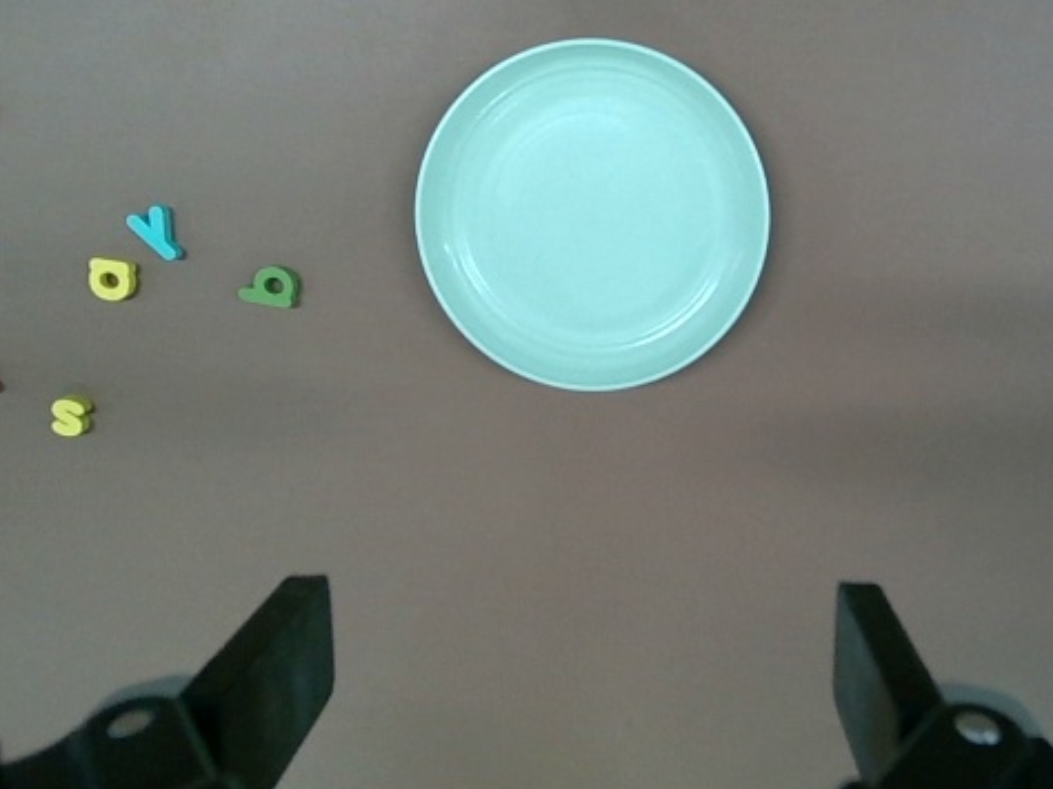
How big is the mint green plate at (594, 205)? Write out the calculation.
Real size ≈ 19.8 cm
Edges: (416, 215), (767, 215)
Size in the image = 767 - 416 = 351 px
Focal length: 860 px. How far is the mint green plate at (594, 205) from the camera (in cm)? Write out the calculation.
Depth = focal length · real size / size in the image = 860 · 19.8 / 351 = 48.5 cm
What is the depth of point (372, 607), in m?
0.567
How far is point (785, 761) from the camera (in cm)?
58.3
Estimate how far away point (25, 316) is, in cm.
53.0
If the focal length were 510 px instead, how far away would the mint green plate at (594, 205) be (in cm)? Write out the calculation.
Depth = focal length · real size / size in the image = 510 · 19.8 / 351 = 28.8 cm
